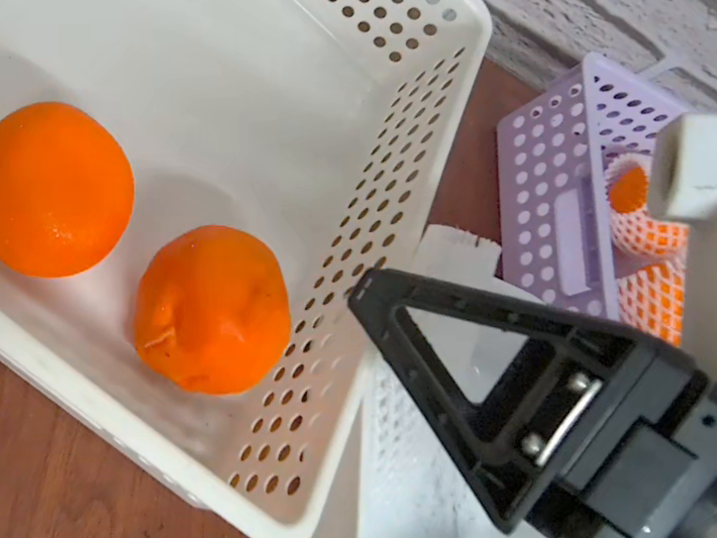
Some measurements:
Which is nearest the camera out of pixel (625, 7) and pixel (587, 287)? Tell me briefly.
Answer: The closer one is pixel (587, 287).
I need to know if pixel (432, 166) is closer than 230 millimetres to the camera. Answer yes or no.
Answer: No
Pixel (77, 5) is how far from the camera? Tell me briefly.
Answer: 357 millimetres from the camera.
Find the distance between pixel (279, 239) and the camera. Tell me briefly.
Answer: The camera is 414 millimetres from pixel (279, 239).
